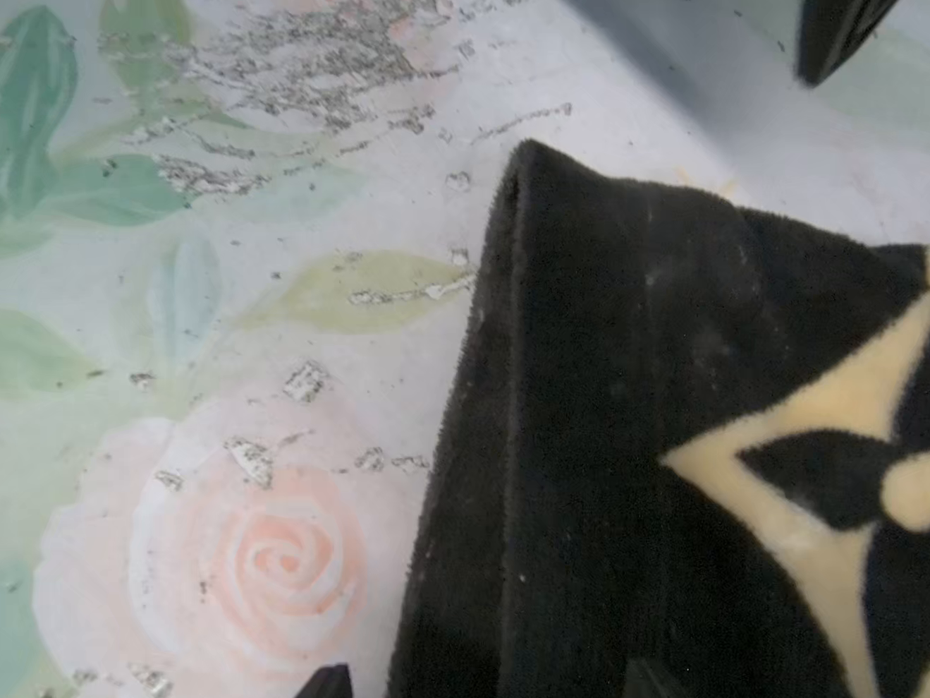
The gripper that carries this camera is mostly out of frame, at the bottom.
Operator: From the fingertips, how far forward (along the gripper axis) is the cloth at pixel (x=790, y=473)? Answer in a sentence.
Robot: Measured along the approach axis, the fingertips are short of the cloth by 1.9 in.
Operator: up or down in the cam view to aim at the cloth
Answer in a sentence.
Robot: The gripper, to aim squarely at the cloth, must move in the image up.
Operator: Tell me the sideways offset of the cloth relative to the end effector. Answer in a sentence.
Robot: Laterally, the cloth lies away from the gripper tips by 3.5 in right.
